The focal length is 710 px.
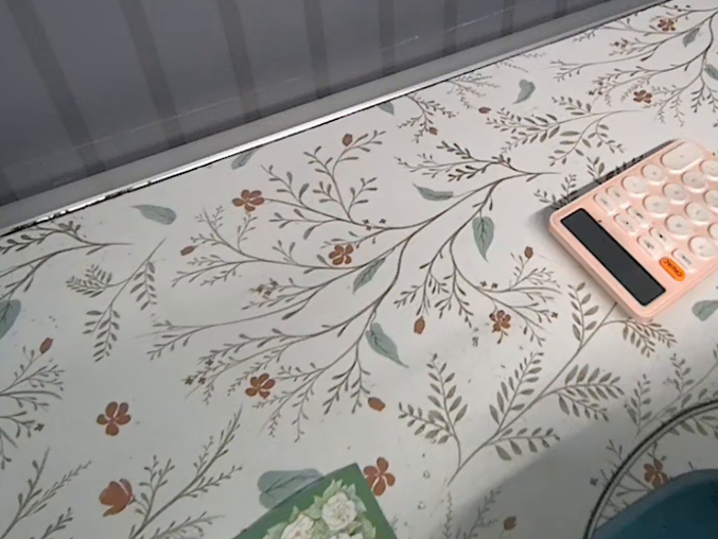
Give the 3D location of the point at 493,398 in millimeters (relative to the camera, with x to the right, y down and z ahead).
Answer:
(76, 64, 393)

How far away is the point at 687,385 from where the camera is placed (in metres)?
0.386

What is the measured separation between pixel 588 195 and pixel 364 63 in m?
0.210

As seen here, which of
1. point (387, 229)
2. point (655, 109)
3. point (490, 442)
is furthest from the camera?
point (655, 109)

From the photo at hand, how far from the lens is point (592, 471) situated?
0.366m

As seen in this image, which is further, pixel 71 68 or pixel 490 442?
pixel 71 68

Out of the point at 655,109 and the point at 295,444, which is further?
the point at 655,109

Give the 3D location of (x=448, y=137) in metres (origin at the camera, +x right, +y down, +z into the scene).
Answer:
(0.066, -0.089, 0.500)

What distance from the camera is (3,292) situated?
0.457 meters

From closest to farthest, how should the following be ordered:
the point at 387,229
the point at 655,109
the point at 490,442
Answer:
1. the point at 490,442
2. the point at 387,229
3. the point at 655,109

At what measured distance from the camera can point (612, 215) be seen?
0.433 meters

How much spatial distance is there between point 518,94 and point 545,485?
27.3 centimetres

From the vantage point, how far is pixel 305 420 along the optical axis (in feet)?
1.302

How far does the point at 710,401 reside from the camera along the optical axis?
15.09 inches

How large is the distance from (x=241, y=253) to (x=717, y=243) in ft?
0.969

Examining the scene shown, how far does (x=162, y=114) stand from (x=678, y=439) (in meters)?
0.385

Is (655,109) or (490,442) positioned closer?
(490,442)

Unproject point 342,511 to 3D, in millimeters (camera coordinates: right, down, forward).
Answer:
(-4, 107, 367)

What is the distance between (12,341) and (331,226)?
184mm

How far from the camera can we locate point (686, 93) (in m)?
0.507

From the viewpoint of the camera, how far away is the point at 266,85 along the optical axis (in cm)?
53.2

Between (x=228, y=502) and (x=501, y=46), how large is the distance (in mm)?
368

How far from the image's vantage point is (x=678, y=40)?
54.2cm
